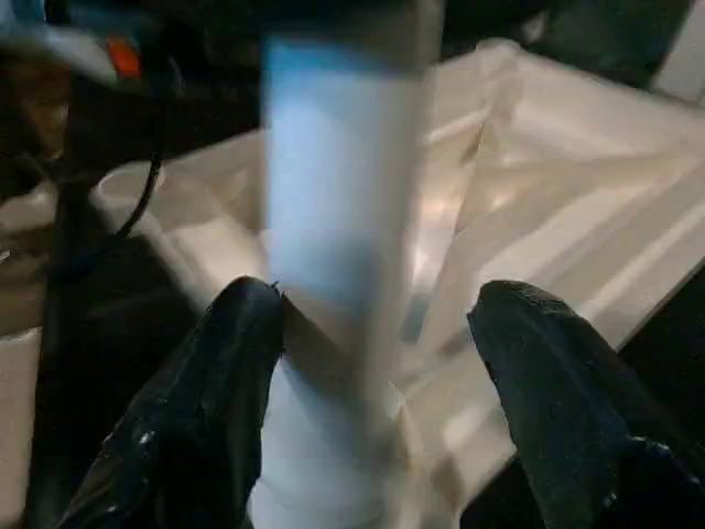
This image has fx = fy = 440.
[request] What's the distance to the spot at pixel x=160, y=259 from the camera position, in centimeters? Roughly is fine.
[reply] Looks like 32 cm.
